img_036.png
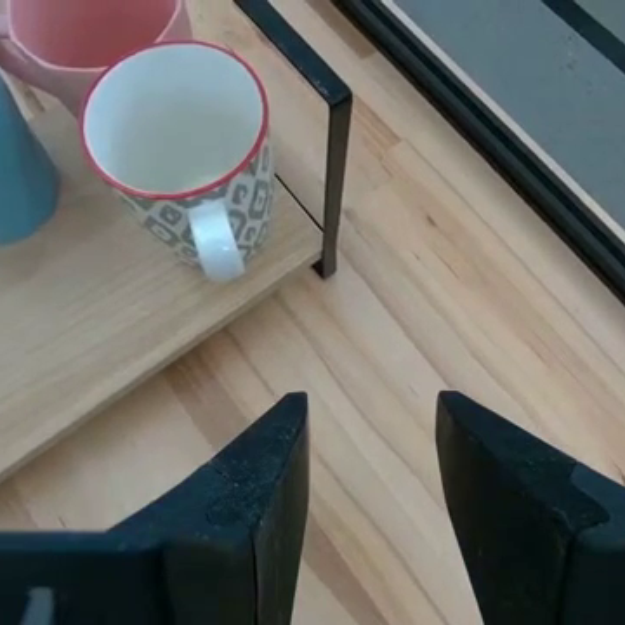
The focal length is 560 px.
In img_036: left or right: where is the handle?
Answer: Left.
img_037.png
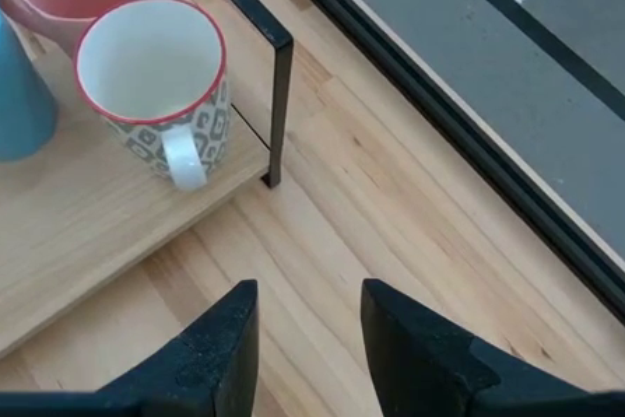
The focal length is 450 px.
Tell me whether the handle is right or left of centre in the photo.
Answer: Left.
